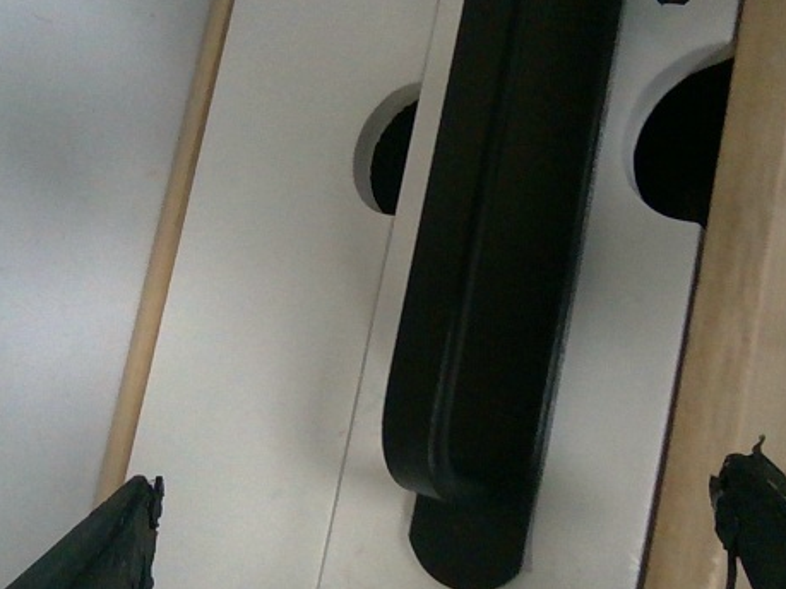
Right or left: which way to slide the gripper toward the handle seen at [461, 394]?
Right.
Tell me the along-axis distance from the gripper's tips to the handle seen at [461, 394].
Approx. 30 mm.
